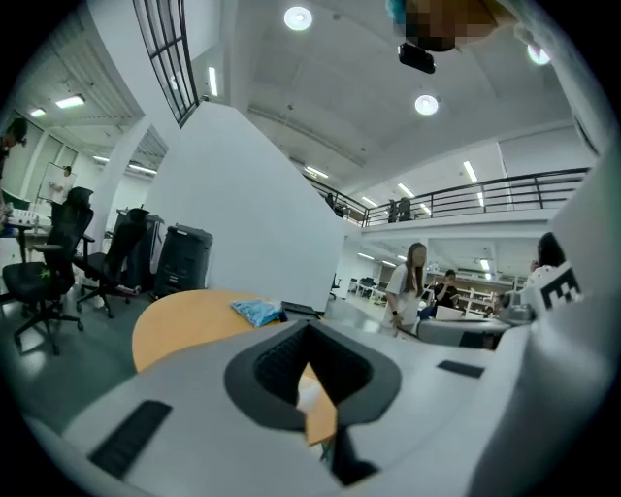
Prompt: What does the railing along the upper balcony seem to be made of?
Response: Dark-painted metal

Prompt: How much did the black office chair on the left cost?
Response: The photo can't show what the chair cost.

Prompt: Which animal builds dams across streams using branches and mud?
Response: The beaver

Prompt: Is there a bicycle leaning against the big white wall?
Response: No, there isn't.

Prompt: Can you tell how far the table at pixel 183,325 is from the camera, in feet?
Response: 1.3 ft

